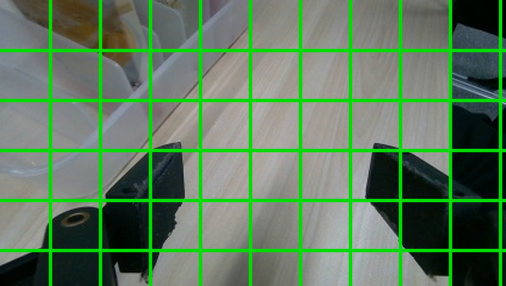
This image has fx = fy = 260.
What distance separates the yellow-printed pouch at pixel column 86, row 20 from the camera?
12.2 cm

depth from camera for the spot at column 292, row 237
15.3 cm

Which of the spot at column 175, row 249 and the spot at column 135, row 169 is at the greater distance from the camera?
the spot at column 175, row 249

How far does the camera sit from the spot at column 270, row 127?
19.1 cm

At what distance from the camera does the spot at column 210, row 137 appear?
18.3 cm

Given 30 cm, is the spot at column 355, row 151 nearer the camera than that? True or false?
true

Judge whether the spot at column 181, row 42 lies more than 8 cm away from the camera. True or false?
true

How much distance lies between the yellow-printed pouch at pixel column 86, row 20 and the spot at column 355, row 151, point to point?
17.6 cm

